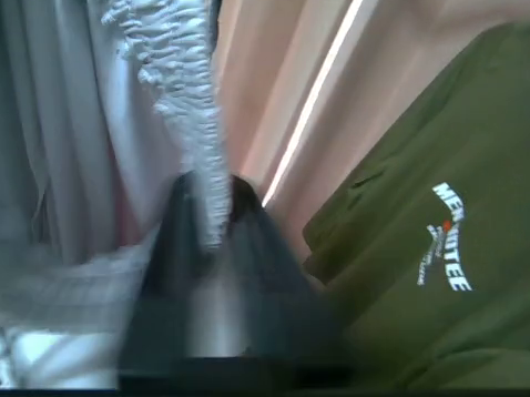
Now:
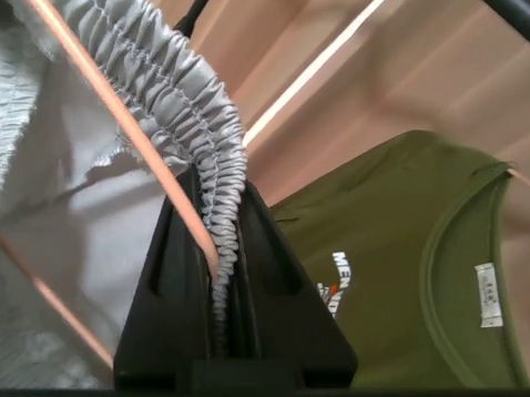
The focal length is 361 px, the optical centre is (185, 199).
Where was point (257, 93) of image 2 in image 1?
[301, 67]
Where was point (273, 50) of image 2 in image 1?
[302, 19]
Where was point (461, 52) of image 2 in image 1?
out of view
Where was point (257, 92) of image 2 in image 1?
[301, 66]
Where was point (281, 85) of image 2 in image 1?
[322, 50]
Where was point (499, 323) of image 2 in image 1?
out of view
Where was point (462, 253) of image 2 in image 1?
out of view
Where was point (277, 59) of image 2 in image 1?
[310, 26]
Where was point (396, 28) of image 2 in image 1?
out of view
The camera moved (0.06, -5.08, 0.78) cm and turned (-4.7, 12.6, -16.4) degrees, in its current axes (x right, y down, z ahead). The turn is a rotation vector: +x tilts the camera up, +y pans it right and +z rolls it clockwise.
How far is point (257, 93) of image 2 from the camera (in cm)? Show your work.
Match in image 1: (301, 67)
Lens distortion: small
Without the rotation = (301, 67) rotated by (4.7, -12.6, 16.4) degrees = (256, 68)
Parallax in y = 68 − 93 = -25 px
Pixels from centre = 68 − 199 = -131 px
Depth = (focal length × move down − pixels from centre × move ahead) ÷ parallax = (361 × (-5.08) − (-131) × 0.78) ÷ (-25) = (-1833.88 − (-102.18)) ÷ (-25) = -1731.7 ÷ (-25) = 69.3 cm
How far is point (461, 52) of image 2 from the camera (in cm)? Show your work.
Match in image 1: out of view, so can't triangulate
Estimated depth ≈ 46.0 cm
